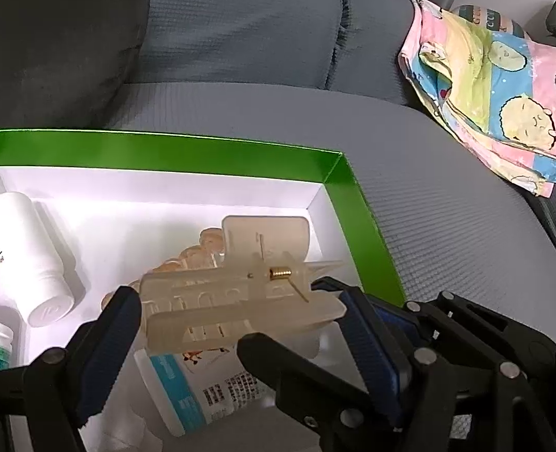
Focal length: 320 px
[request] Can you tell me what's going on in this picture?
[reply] A black robotic gripper holds a clear plastic item over a green-rimmed white box with other items inside, and a colourful cloth lies on the grey upholstery behind it.
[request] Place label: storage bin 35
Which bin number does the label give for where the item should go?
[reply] The label says it should go in storage bin 35.
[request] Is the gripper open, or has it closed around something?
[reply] The gripper is closed around a clear plastic item.
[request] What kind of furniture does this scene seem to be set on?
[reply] A dark grey sofa.
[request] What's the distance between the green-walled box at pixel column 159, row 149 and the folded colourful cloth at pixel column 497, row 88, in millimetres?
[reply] 813 millimeters
